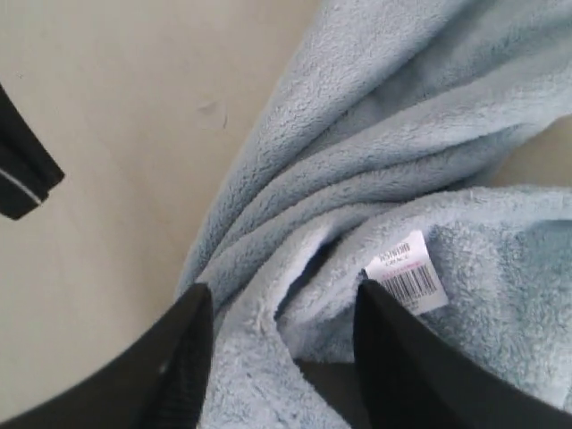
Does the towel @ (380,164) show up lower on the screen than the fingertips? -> No.
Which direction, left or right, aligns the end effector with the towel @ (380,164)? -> The answer is right.
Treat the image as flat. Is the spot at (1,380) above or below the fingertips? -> In the image, the spot at (1,380) is below the fingertips.
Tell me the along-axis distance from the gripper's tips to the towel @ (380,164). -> I'd say 9.5 cm.
